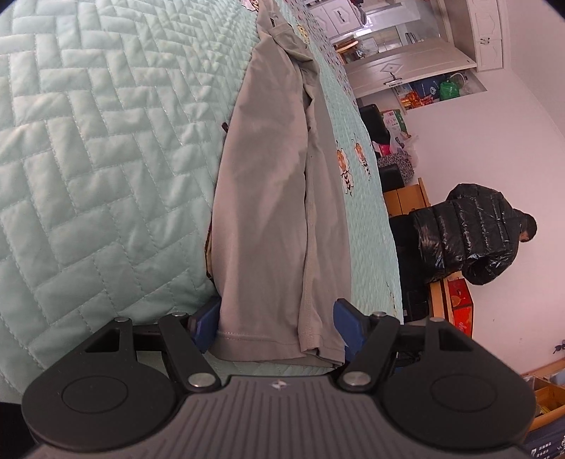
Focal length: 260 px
What's the 3D distance the point at (x=305, y=325) to the point at (x=373, y=343) in m? Number only.

0.130

Need to know the nearer one: the point at (x=100, y=269) or the point at (x=491, y=324).

point at (x=100, y=269)

For this image, determine the depth of the point at (x=105, y=190). Measure in m. Number only.

0.091

distance the point at (x=491, y=324) and the point at (x=348, y=55)
Measure in m. Number only.

5.080

Not the pixel distance, the real one: how far is the point at (x=150, y=72) from the point at (x=100, y=269) in m? Number only.

0.121

How far away does the point at (x=305, y=325) sit from the point where this was shot in m? Number only.

0.204

Does the point at (x=348, y=55) lie farther from the camera than the point at (x=150, y=72)? Reply YES or NO.

YES.

